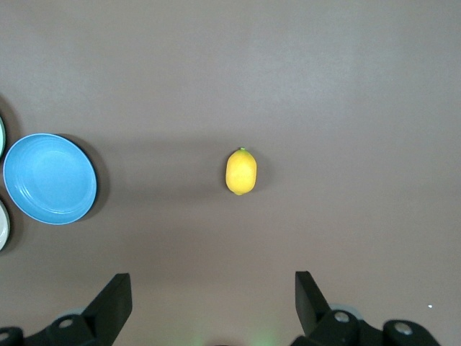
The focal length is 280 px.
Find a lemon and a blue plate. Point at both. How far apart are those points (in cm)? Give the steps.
Lemon: at (240, 172), depth ≈ 52.4 cm
Blue plate: at (50, 179), depth ≈ 59.9 cm
Gap across the image ≈ 41.1 cm
Depth gap = 59.9 - 52.4 = 7.5 cm
Distance = √(gap across the image² + depth gap²) = √(41.1² + 7.5²) = 41.8 cm
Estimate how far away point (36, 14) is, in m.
0.532
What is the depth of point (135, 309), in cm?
68.1
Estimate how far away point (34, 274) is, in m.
0.669
